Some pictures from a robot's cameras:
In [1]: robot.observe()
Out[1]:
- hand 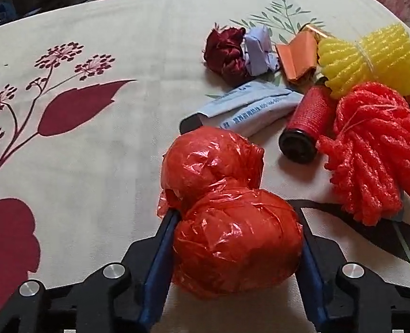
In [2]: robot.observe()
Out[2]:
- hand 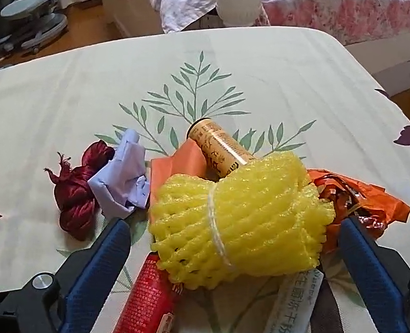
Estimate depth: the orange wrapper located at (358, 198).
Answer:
12.3 cm
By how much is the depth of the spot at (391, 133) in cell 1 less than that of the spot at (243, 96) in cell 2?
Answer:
13.2 cm
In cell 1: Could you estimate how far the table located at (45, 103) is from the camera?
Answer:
21.6 cm
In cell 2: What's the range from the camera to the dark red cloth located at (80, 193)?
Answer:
16.0 cm
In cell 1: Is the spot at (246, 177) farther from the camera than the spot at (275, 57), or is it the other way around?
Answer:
the spot at (275, 57)
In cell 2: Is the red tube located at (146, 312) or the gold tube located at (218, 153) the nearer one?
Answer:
the red tube
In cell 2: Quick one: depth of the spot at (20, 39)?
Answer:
185.7 cm
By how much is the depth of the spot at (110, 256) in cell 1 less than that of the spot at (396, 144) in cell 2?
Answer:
6.6 cm
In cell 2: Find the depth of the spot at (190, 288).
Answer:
12.2 cm
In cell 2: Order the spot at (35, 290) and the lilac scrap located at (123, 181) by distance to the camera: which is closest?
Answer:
the spot at (35, 290)
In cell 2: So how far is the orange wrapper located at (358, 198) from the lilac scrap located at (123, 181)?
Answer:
12.3 cm
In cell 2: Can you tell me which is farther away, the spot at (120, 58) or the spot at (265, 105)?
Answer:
the spot at (120, 58)
